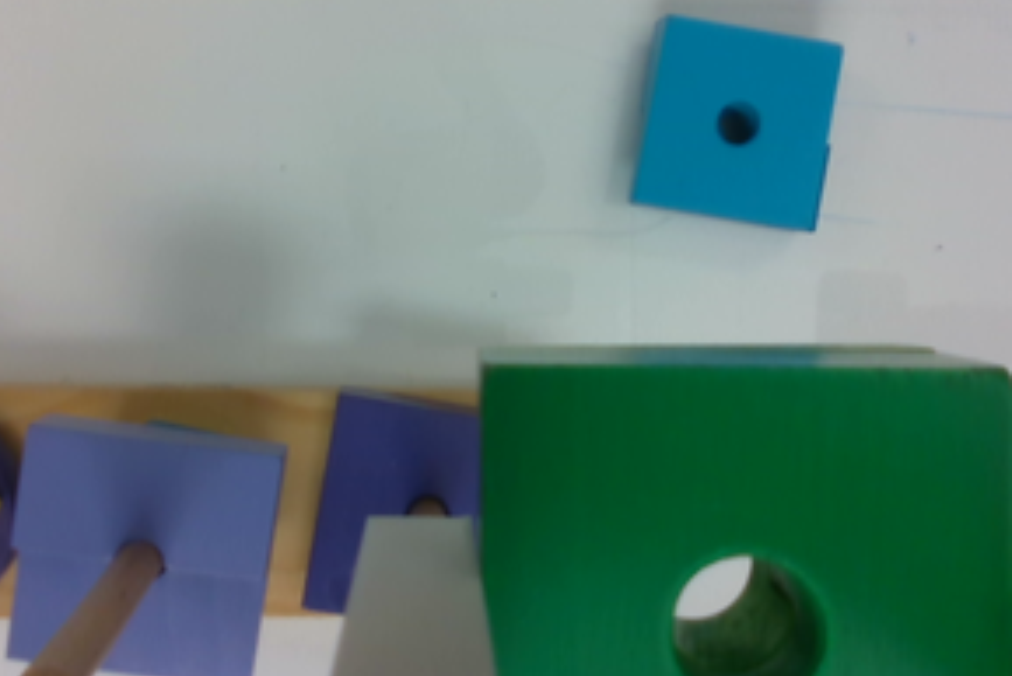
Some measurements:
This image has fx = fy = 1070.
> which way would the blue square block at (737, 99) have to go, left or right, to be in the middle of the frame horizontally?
left
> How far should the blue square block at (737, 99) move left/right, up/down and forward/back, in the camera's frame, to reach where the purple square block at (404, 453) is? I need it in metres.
left 0.122 meters, down 0.128 meters and back 0.016 meters
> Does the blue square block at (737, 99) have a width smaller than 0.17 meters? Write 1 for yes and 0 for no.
1
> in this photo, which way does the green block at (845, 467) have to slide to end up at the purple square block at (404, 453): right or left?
left
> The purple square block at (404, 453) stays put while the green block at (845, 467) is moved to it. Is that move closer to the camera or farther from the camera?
farther
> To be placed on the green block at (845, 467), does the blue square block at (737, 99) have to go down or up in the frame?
down
